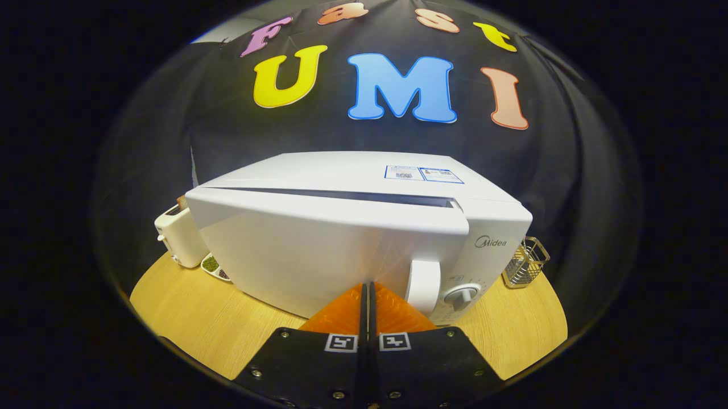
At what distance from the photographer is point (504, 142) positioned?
443 millimetres

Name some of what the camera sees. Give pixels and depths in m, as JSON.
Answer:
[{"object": "microwave door", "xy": [330, 250], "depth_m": 0.132}]

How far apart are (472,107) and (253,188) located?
619 millimetres

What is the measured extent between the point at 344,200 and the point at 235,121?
2.558 ft

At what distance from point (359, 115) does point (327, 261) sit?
1.745ft

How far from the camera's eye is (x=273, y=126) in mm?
538

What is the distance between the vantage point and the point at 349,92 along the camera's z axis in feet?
1.54

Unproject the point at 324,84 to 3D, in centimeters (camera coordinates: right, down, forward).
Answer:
(-14.6, -47.8, 46.1)

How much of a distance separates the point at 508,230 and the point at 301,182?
186mm

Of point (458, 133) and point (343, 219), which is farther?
point (458, 133)

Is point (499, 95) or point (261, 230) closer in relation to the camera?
point (261, 230)

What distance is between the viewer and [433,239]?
0.368 ft

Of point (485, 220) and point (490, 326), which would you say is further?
point (490, 326)

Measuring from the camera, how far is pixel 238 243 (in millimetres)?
162

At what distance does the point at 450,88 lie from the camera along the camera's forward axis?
41.1 centimetres

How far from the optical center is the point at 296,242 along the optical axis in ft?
0.45

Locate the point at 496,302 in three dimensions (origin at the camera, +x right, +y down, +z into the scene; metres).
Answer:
(0.245, 0.200, 0.253)

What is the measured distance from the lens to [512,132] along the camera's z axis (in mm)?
415
